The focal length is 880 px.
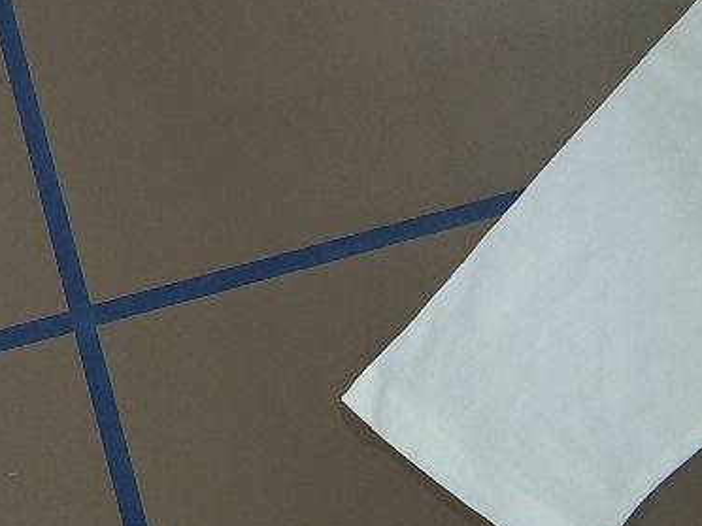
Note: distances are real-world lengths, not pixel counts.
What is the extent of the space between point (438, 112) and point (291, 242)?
0.327ft

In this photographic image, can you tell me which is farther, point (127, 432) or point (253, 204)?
point (253, 204)

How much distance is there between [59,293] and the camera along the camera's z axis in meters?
0.397

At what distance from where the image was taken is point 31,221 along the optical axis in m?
0.404

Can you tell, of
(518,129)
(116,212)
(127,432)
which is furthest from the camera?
(518,129)

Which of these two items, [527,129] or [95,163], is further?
[527,129]

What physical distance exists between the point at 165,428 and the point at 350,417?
84 mm

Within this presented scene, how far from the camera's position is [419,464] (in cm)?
39.5

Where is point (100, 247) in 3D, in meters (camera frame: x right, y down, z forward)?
(-0.117, -0.007, 0.404)

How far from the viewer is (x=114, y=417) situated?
0.385m

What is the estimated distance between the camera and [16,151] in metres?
0.411

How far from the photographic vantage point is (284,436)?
15.44 inches

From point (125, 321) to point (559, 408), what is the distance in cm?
20.4

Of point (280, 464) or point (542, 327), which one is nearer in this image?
point (280, 464)

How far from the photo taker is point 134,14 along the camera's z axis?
43.7 centimetres

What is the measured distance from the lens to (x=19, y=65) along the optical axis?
42.3cm

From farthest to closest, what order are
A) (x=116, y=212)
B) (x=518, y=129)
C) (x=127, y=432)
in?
(x=518, y=129) > (x=116, y=212) > (x=127, y=432)

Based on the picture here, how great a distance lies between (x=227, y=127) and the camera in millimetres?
427

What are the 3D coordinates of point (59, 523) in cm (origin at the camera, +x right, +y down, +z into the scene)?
(-12.7, 11.3, 37.1)

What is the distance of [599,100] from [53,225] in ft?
0.902

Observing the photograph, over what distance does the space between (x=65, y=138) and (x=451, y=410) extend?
223 millimetres

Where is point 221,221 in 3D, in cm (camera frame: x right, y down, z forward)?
(-6.1, -2.0, 41.5)

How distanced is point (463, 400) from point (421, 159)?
0.391 ft
